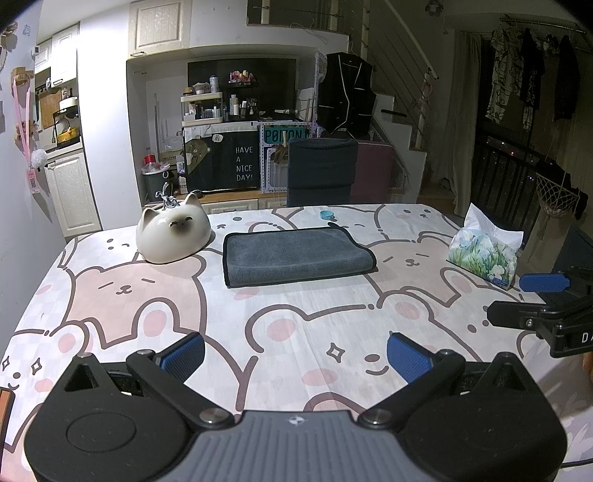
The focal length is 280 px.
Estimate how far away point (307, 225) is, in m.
0.709
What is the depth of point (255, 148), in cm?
206.0
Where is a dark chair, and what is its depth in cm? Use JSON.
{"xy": [321, 172], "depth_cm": 136.8}
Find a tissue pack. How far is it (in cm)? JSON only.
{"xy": [484, 256], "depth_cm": 52.8}
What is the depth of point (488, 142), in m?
2.278
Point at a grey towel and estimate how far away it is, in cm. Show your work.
Pixel: (297, 257)
Edge pixels: (222, 262), (364, 247)
Size in the image = sqrt((364 - 222)**2 + (262 - 247)**2) = 143 px
Real size ~ 30.5 cm
Distance from the camera = focal length * real size / size in the image = 280 * 30.5 / 143 = 59.7 cm
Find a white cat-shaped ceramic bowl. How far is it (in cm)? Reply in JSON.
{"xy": [173, 234], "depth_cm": 53.1}
